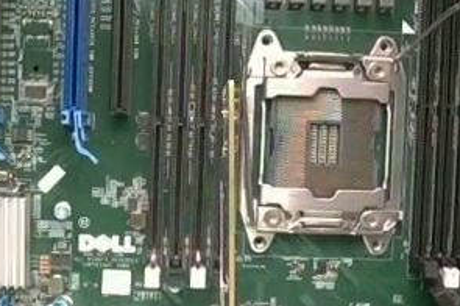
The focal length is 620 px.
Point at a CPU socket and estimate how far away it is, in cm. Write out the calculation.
Position in the image: (323, 113)
Opposite edges: (322, 232), (324, 53)
Apparent size = sqrt((324 - 322)**2 + (232 - 53)**2) = 179 px
Physical size ~ 8.3 cm
Depth = focal length * physical size / apparent size = 620 * 8.3 / 179 = 28.7 cm
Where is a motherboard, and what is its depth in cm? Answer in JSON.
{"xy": [178, 144], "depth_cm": 28.6}
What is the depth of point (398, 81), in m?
0.288
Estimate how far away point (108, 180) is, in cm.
28.8
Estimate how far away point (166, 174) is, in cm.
28.6
